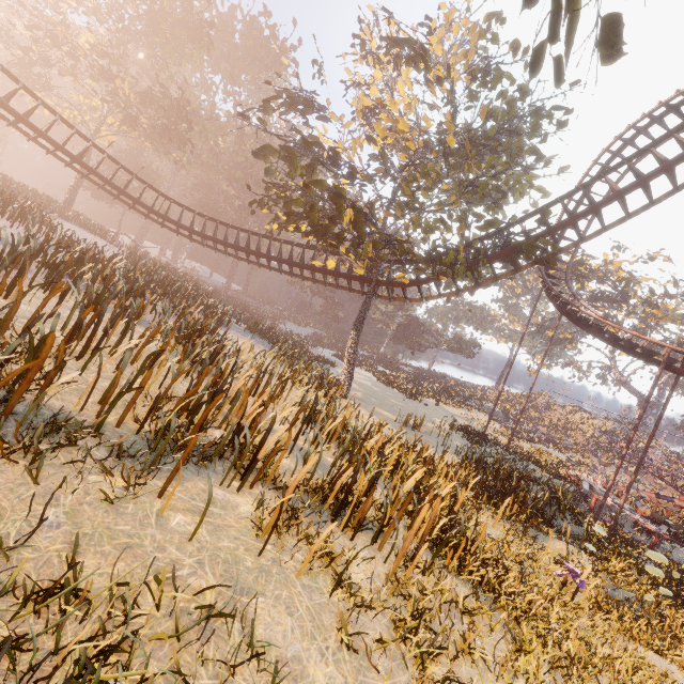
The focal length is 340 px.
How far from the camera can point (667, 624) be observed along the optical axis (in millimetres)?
8336

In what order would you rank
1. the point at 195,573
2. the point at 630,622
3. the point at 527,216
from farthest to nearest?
1. the point at 527,216
2. the point at 630,622
3. the point at 195,573

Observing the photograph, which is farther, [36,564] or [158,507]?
[158,507]

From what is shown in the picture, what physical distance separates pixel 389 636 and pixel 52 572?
3.41 meters

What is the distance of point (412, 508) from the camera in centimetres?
805

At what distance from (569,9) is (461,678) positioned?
6531mm

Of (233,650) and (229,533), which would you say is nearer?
(233,650)

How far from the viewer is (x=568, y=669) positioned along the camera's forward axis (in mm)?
4918

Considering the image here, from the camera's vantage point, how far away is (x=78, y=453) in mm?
3912

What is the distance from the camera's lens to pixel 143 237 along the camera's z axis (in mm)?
54281

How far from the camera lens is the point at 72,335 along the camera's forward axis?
5477 mm

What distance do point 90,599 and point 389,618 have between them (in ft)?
10.7

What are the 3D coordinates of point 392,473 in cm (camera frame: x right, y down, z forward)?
(135, 352, 912)

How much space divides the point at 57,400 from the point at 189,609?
11.2 feet

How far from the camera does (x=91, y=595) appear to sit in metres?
2.57

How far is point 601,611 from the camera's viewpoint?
8.34 metres

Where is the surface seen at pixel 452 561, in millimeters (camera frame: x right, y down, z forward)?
(2011, 3994, 6219)

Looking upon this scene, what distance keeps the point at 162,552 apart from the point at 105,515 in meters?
0.67

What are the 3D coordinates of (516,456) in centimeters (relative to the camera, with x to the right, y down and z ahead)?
(1202, 790, 2352)

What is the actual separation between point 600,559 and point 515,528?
2.56 m

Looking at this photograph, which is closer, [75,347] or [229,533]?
[229,533]

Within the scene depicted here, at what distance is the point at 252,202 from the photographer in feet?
64.4

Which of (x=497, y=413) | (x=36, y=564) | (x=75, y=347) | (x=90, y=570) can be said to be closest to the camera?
(x=36, y=564)
